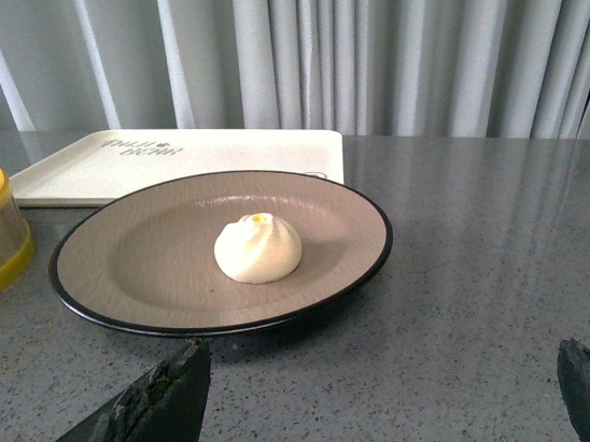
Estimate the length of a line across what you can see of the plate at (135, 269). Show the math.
Real size ≈ 21.5 cm
Edges: (50, 276), (391, 230)
Size in the image = sqrt((391 - 50)^2 + (276 - 230)^2) = 344 px
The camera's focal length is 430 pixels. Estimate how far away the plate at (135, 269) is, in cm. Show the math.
Distance = focal length * real size / size in the image = 430 * 21.5 / 344 = 26.9 cm
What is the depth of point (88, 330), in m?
0.279
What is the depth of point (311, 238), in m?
0.339
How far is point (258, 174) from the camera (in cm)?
39.0
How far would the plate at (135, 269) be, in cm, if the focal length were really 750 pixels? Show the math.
Distance = focal length * real size / size in the image = 750 * 21.5 / 344 = 46.9 cm
